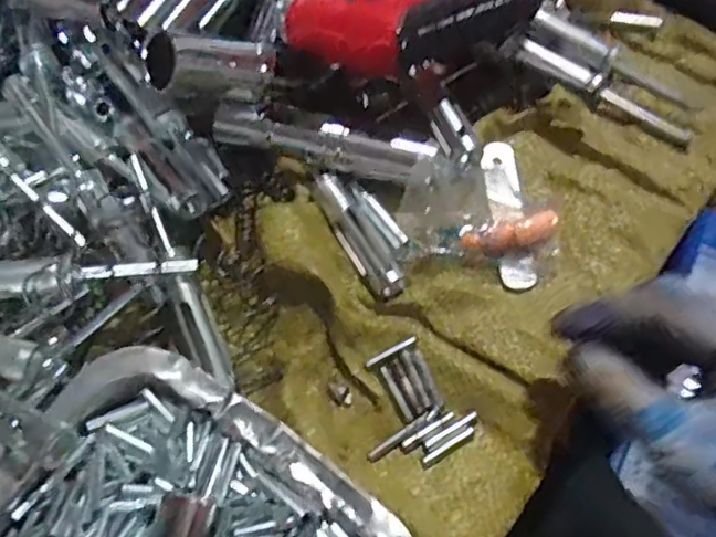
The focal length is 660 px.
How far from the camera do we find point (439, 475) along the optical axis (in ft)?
1.00

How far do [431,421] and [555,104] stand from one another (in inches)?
7.61

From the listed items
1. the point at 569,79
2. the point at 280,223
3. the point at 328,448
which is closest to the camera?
the point at 328,448

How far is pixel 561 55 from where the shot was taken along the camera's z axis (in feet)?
1.26

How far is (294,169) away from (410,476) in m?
0.18

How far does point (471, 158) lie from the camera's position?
357 millimetres

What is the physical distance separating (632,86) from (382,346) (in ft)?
0.68

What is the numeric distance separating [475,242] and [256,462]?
14.8cm

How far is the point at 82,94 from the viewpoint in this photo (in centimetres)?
37.2

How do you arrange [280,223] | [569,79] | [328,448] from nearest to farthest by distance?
[328,448], [280,223], [569,79]

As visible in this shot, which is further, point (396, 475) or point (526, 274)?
point (526, 274)

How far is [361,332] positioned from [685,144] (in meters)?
0.21

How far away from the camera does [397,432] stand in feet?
1.03

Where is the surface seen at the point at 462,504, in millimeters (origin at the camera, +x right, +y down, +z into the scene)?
(47, 106, 299)

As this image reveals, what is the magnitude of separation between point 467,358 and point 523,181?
0.11m

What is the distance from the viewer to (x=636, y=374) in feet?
0.87

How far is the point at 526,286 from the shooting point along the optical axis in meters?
0.34

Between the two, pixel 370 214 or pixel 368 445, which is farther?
pixel 370 214

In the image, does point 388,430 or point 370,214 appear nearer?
point 388,430

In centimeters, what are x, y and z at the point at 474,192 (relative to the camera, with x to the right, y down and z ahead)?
(6.2, -4.0, 35.3)

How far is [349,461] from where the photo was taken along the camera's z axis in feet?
0.98

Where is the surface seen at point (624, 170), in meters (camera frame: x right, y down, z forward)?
(0.143, -0.052, 0.356)

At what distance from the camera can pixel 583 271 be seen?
1.115 ft
